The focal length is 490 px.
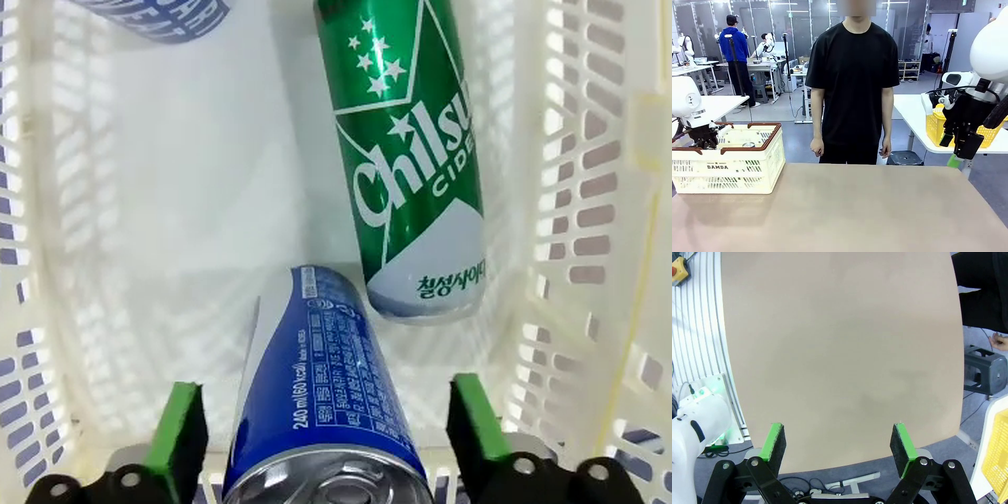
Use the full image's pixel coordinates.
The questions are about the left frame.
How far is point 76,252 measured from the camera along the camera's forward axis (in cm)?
21.2

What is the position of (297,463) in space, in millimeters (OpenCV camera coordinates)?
(-8, 45, 98)

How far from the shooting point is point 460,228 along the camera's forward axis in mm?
160

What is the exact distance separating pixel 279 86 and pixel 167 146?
0.183 ft

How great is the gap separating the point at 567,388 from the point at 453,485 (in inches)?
3.50

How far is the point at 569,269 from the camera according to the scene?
18.3 centimetres

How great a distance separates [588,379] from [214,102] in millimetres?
190

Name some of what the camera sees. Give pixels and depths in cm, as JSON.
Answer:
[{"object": "blue can", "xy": [317, 433], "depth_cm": 10.2}, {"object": "Shopping basket", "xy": [585, 238], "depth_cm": 17.0}, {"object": "green can", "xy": [412, 146], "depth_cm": 14.8}]

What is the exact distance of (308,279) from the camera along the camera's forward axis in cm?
20.0

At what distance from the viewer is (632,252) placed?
0.458 feet

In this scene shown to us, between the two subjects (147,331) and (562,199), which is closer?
(562,199)

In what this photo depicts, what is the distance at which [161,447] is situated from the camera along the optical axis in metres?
0.105

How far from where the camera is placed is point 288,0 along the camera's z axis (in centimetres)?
18.8

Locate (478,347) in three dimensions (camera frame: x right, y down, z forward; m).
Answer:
(0.074, 0.049, 0.241)

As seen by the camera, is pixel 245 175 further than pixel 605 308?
Yes

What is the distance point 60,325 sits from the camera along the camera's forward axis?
0.717ft

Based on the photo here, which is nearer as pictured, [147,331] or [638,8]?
[638,8]

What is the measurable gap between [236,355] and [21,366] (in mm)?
104
